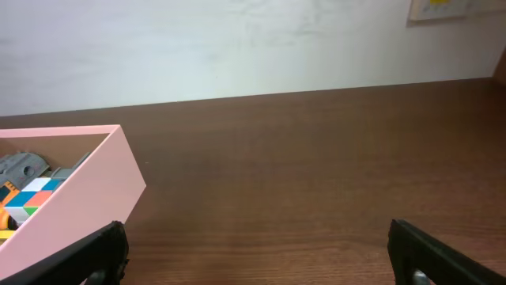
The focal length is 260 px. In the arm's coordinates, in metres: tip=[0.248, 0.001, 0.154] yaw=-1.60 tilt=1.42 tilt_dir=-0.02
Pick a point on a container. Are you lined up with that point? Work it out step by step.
Container: at (83, 186)
Going straight down, the gripper lands: below the picture
Error right in the picture ≈ -0.173 m
Error up in the picture ≈ 0.125 m
Picture right, in the arm's axes = (cos(yaw), sin(yaw)) = (cos(-1.60), sin(-1.60)) = (-0.029, -1.000)
Picture up, in the arm's axes = (-sin(yaw), cos(yaw)) = (1.000, -0.029)
Move = error right × picture right + error up × picture up = -0.173 × (-0.029, -1.000) + 0.125 × (1.000, -0.029) = (0.130, 0.169) m
New position = tip + move = (0.248, 0.001) + (0.130, 0.169) = (0.378, 0.170) m
Distance to move = √(0.130² + 0.169²) = 0.213 m
Lined up (within 0.02 m)? 0.213 ≥ 0.02, so no
